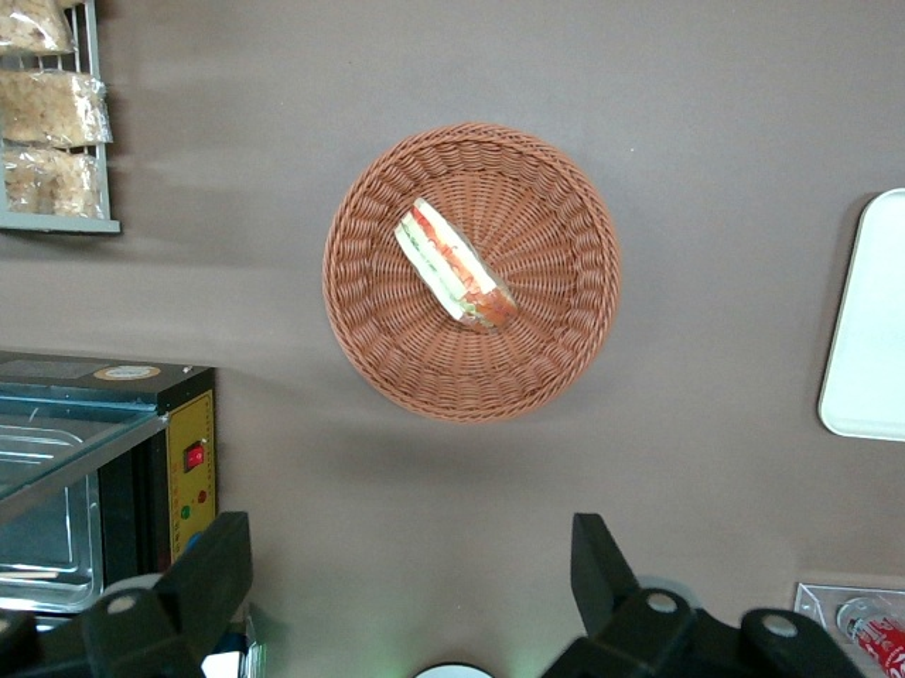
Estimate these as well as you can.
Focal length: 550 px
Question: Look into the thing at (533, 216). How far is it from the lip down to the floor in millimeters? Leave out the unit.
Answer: 43

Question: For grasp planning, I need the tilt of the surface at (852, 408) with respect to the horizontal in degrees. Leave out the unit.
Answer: 0

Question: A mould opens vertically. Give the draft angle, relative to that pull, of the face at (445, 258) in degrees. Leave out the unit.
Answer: 47

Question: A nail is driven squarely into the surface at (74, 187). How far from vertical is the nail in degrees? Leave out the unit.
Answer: 19

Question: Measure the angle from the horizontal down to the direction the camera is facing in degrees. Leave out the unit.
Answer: 80

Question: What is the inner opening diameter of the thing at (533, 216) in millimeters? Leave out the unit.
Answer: 275

